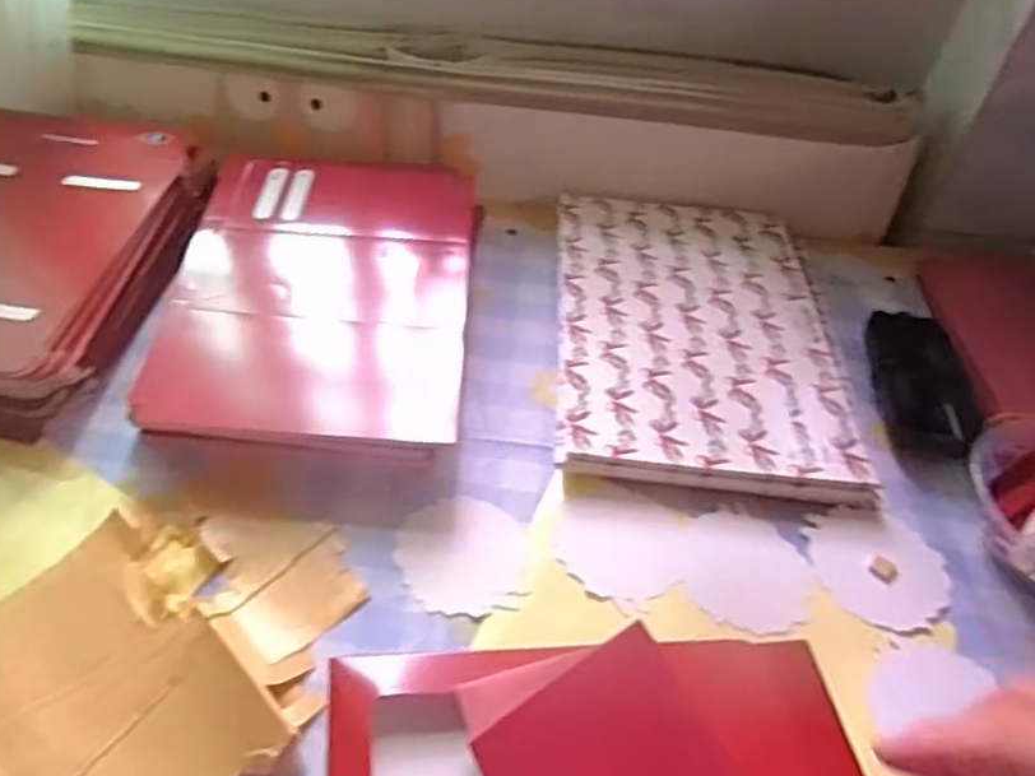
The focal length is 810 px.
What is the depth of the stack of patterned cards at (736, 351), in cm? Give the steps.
Opposite edges: (557, 457), (871, 457)
Physical size ≈ 21.6 cm
Size in the image = 871 - 557 = 314 px
Depth = focal length * physical size / size in the image = 810 * 21.6 / 314 = 55.7 cm
